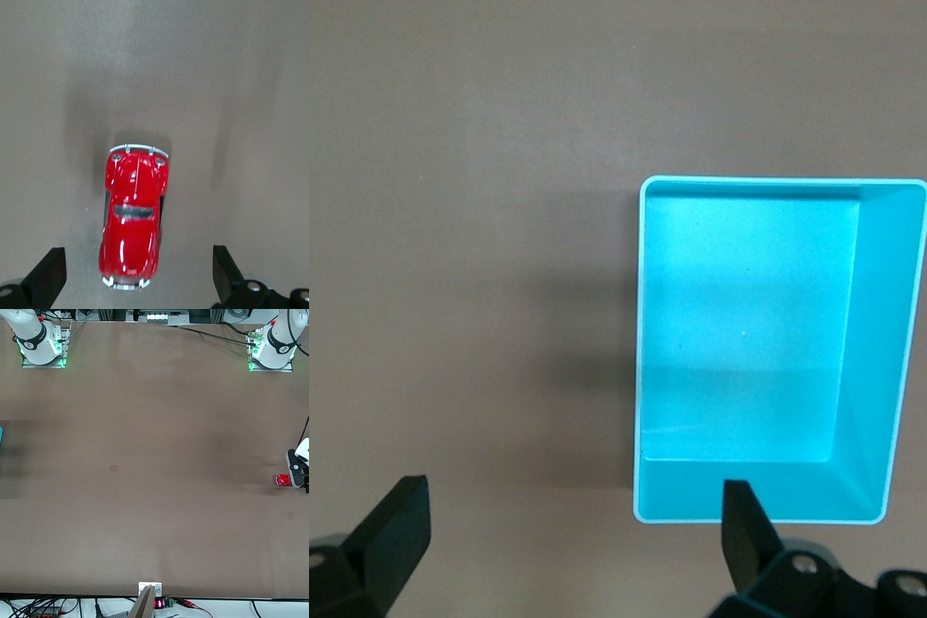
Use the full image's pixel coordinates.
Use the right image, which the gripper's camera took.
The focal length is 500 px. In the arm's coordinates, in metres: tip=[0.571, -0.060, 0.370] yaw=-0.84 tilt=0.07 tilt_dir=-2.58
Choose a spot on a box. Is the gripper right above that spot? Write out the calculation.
Box: at (881, 362)
Where the gripper would land: (603, 304)
Offset right in the picture: about 0.260 m
Offset up in the picture: about -0.046 m
Picture right, in the arm's axes = (cos(yaw), sin(yaw)) = (cos(-0.84), sin(-0.84)) = (0.667, -0.745)
Picture up, in the arm's axes = (-sin(yaw), cos(yaw)) = (0.745, 0.667)
Move = offset right * picture right + offset up * picture up = 0.260 * (0.667, -0.745) + (-0.046) * (0.745, 0.667) = (0.139, -0.224) m
Target = tip + move = (0.571, -0.060) + (0.139, -0.224) = (0.710, -0.284) m
Length of the move = sqrt(0.139^2 + (-0.224)^2) = 0.264 m
Lined up (within 0.02 m)? 0.264 >= 0.02, so no
